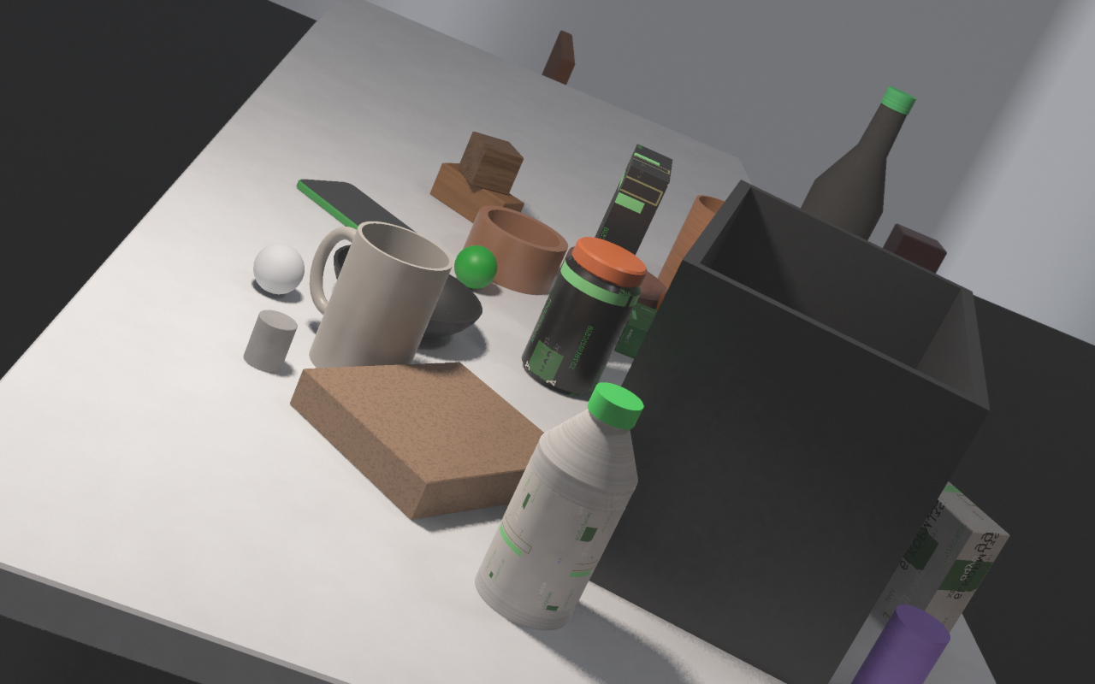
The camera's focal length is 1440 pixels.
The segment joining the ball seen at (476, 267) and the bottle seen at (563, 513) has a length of 20 inches.
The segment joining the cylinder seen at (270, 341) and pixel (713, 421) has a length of 13 inches.
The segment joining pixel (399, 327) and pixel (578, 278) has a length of 7 inches.
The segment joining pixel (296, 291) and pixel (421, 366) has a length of 6 inches.
